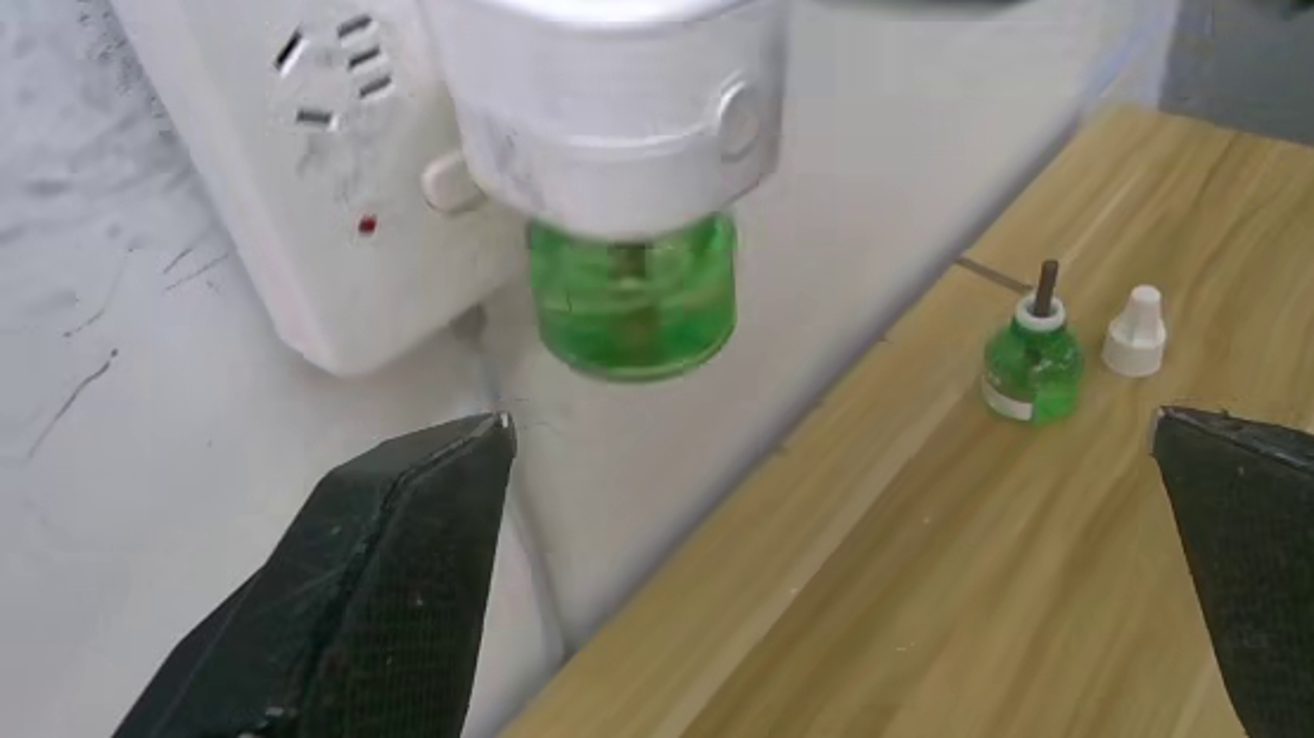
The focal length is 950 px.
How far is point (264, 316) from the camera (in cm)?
19.7
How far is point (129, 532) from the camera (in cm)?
19.4
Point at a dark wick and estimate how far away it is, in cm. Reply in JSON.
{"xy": [1047, 278], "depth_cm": 38.5}
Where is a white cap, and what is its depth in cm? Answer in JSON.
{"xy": [1134, 338], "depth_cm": 41.9}
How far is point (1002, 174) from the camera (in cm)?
53.0
